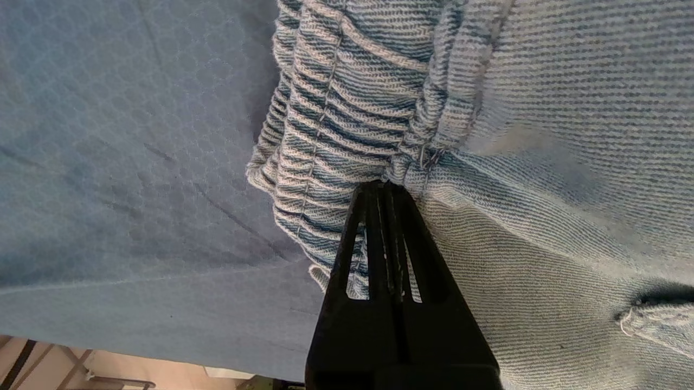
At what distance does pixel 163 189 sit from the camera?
16.0 centimetres

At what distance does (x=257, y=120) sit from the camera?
13.9 cm

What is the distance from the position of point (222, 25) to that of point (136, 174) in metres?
0.082

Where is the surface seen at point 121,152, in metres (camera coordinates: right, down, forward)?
(-0.098, -0.019, 0.149)

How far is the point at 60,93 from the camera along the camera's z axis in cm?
13.3

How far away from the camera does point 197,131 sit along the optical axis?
141 millimetres

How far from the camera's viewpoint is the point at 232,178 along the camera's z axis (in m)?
0.154

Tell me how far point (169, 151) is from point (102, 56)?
4.1cm

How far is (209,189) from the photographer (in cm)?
15.9

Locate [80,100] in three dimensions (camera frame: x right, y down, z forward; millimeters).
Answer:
(-104, -37, 134)

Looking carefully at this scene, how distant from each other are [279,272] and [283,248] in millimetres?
19

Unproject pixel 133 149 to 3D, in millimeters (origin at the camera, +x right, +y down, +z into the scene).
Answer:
(-93, -20, 148)

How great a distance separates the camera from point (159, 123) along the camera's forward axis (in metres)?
0.140

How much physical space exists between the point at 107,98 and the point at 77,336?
203 mm

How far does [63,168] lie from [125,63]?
6.7cm

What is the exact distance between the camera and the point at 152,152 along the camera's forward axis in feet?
0.488

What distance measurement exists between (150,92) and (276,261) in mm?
97

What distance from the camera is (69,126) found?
0.465 feet
